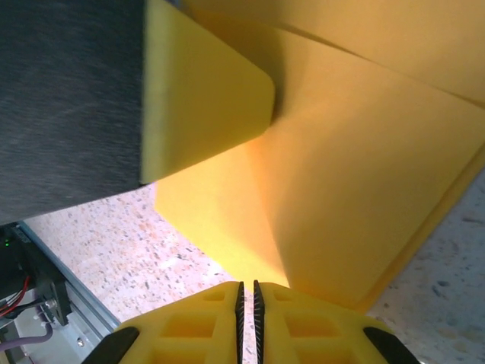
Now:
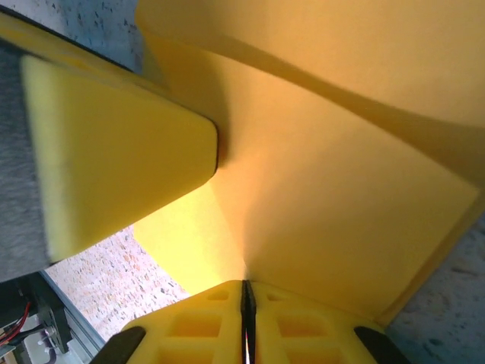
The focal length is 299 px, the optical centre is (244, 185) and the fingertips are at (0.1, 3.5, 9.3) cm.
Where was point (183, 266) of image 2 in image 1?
[204, 232]
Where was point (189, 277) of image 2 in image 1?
[212, 242]
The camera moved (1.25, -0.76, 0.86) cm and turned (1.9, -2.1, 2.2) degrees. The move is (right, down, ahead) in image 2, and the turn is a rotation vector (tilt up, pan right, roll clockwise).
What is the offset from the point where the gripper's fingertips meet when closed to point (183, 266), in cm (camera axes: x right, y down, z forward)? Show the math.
Match in image 1: (204, 232)
Lens distortion: small
With the camera's turn undone = (204, 232) rotated by (-1.9, 2.1, -2.2) degrees = (217, 243)
Disparity in x = 217 − 183 = 34 px
Pixels from centre = 217 − 244 = -27 px
Depth = (focal length × move right − pixels from centre × move ahead) / disparity = (299 × 1.25 − (-27) × 0.86) / 34 = (373.75 − (-23.22)) / 34 = 396.97 / 34 = 11.7 cm
Right of the camera = (x − centre x) × depth / focal length = (183 − 244) × 11.7 / 299 = -2.4 cm
Down from the camera = (y − centre y) × depth / focal length = (266 − 185) × 11.7 / 299 = 3.2 cm
Offset = (right, down, depth) − fingertips = (-2.4, 3.2, 11.7) − (0.1, 3.5, 9.3) = (-2.5, -0.3, 2.4) cm
Is that point where the fingertips would close? no
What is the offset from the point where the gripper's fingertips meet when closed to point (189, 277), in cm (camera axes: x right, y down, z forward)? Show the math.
Match in image 1: (212, 242)
Lens distortion: small
With the camera's turn undone = (212, 242) rotated by (-1.9, 2.1, -2.2) degrees = (225, 253)
Disparity in x = 225 − 189 = 36 px
Pixels from centre = 225 − 244 = -19 px
Depth = (focal length × move right − pixels from centre × move ahead) / disparity = (299 × 1.25 − (-19) × 0.86) / 36 = (373.75 − (-16.34)) / 36 = 390.09 / 36 = 10.8 cm
Right of the camera = (x − centre x) × depth / focal length = (189 − 244) × 10.8 / 299 = -2.0 cm
Down from the camera = (y − centre y) × depth / focal length = (277 − 185) × 10.8 / 299 = 3.3 cm
Offset = (right, down, depth) − fingertips = (-2.0, 3.3, 10.8) − (0.1, 3.5, 9.3) = (-2.1, -0.2, 1.5) cm
Is that point where the fingertips would close? maybe
